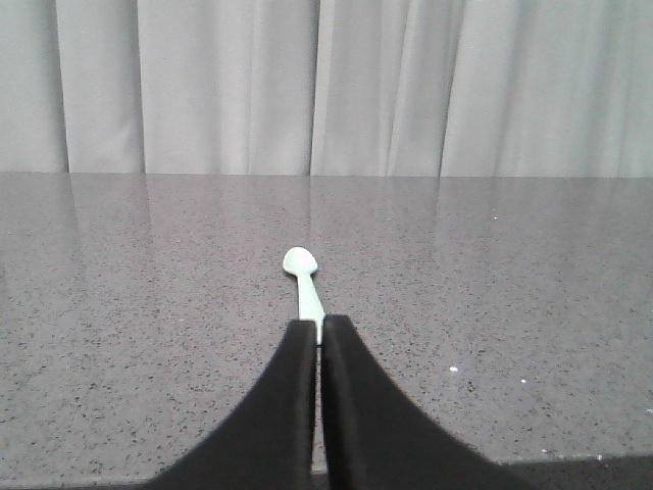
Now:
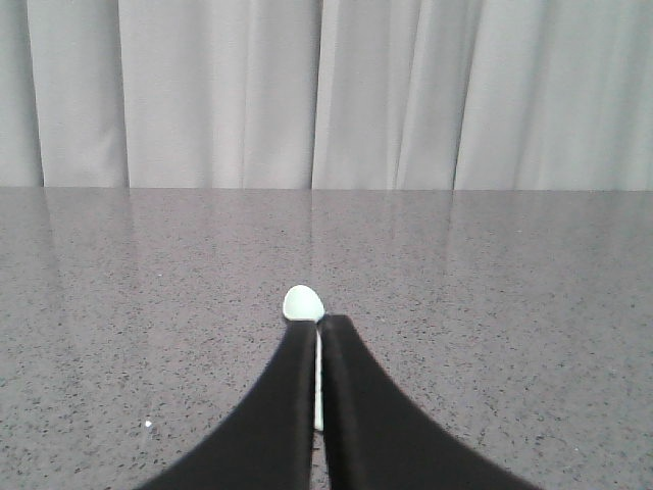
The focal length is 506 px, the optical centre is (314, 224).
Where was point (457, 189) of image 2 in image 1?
[443, 175]
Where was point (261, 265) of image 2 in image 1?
[265, 235]
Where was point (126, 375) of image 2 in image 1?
[156, 309]
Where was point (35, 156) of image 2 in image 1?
[61, 145]
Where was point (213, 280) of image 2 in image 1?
[224, 245]
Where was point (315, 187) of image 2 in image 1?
[313, 173]
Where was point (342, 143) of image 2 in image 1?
[338, 134]
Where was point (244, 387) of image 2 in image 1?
[251, 317]
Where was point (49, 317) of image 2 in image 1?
[89, 271]
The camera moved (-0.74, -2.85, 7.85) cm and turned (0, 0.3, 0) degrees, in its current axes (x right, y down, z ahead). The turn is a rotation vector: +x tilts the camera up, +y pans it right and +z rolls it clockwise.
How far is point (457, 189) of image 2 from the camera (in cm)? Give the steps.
In image 1: (443, 175)
Lens distortion: small
Corrected for the turn = (443, 175) rotated by (0, -0.3, 0) degrees = (440, 175)
Parallax in x = 440 − 457 = -17 px
Pixels from centre = 440 − 314 = 126 px
Depth = (focal length × move right − pixels from centre × move ahead) ÷ parallax = (506 × (-0.74) − 126 × 7.85) ÷ (-17) = (-374.44 − 989.1) ÷ (-17) = -1363.54 ÷ (-17) = 80.2 cm
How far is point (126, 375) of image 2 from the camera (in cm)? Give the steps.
In image 1: (156, 309)
Lens distortion: small
Corrected for the turn = (156, 309) rotated by (0, -0.3, 0) degrees = (153, 309)
Parallax in y = 309 − 375 = -66 px
Pixels from centre = 309 − 224 = 85 px
Depth = (focal length × move down − pixels from centre × move ahead) ÷ parallax = (506 × (-2.85) − 85 × 7.85) ÷ (-66) = (-1442.1 − 667.25) ÷ (-66) = -2109.35 ÷ (-66) = 32.0 cm
